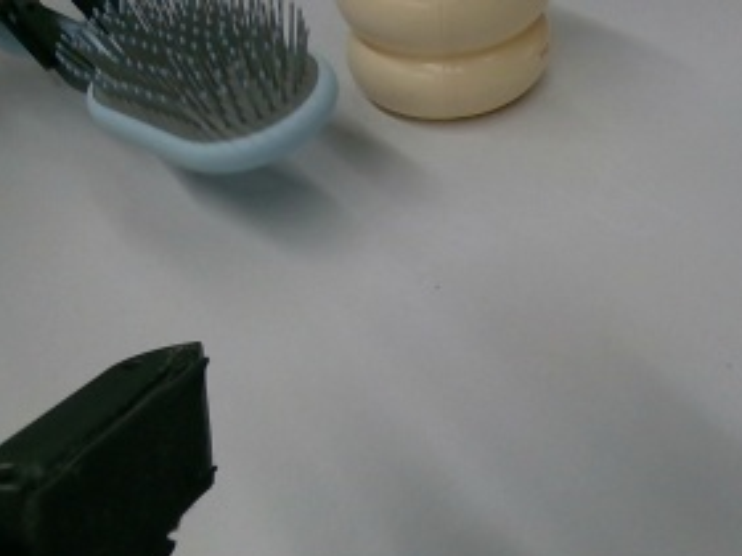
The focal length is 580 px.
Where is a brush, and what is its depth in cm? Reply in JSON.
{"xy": [202, 75], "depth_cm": 21.1}
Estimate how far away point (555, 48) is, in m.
0.315
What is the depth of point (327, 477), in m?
0.176
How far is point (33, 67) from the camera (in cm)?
36.1
